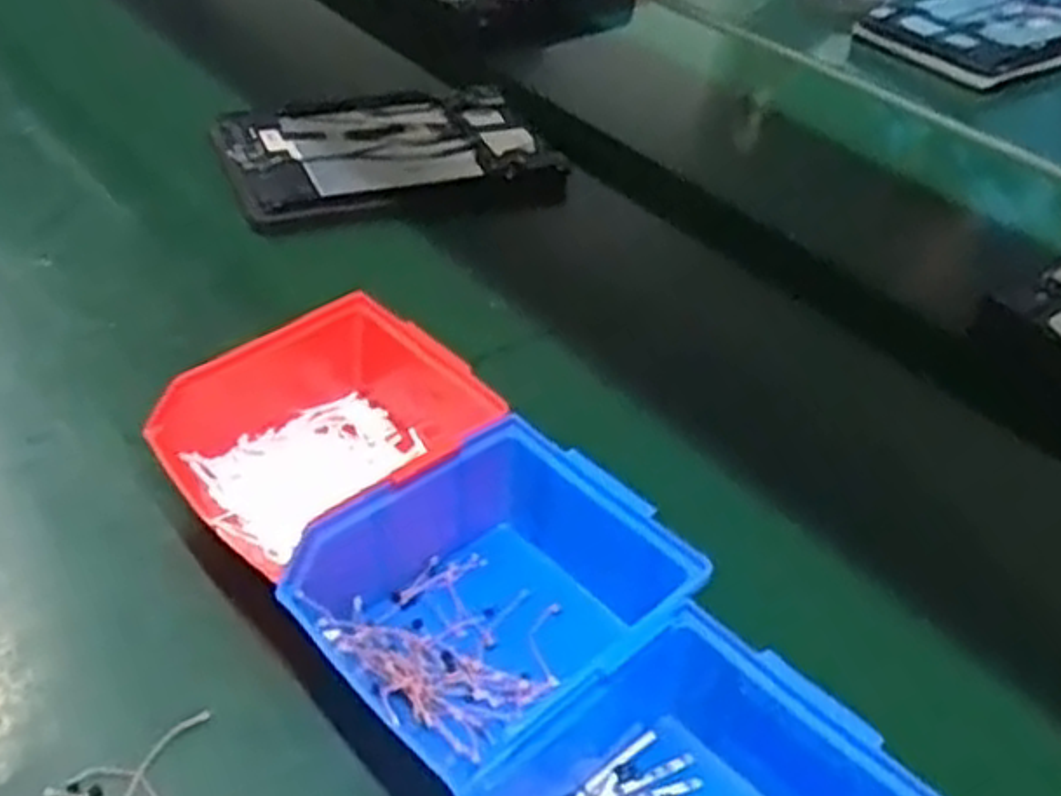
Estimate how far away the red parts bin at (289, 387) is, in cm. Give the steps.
Opposite edges: (197, 518), (441, 343)
Physical span ≈ 15.1 cm
Apparent span = √((441 - 197)² + (518 - 343)²) = 300 px
Focal length ≈ 1140 px
Depth = focal length × physical span / apparent span = 1140 × 15.1 / 300 = 57.4 cm
